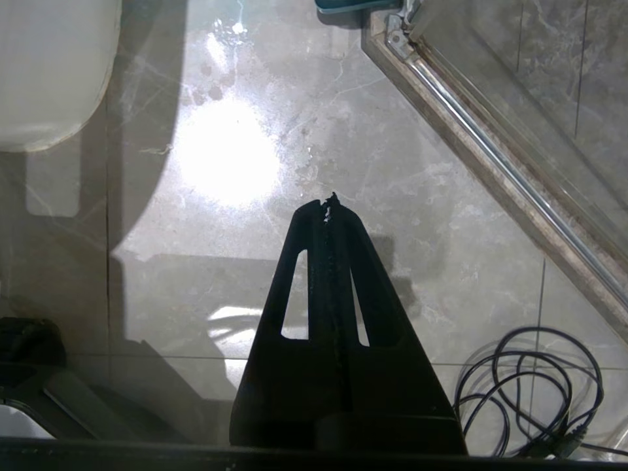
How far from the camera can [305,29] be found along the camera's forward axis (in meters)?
0.540

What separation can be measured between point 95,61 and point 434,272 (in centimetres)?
50.5

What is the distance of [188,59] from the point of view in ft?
1.753

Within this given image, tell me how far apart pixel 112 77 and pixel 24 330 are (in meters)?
0.333

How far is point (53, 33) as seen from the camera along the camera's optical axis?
39.8 cm

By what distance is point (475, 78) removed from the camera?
0.517 m

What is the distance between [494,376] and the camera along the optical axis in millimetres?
578

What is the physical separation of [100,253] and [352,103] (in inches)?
15.28

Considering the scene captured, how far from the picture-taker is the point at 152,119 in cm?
53.6

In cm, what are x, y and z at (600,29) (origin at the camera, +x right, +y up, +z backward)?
(34.6, 25.0, -53.5)

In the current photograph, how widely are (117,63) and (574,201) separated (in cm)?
60.1

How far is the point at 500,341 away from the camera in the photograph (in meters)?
0.577

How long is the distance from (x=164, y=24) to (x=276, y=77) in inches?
6.32

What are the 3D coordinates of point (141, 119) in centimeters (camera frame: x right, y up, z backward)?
(-22.7, 15.2, -53.6)

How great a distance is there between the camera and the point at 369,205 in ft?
1.829

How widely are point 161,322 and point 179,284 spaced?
0.187 feet

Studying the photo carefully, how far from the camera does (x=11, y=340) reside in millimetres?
452

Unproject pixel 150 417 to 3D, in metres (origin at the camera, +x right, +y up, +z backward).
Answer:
(-0.225, -0.249, -0.560)
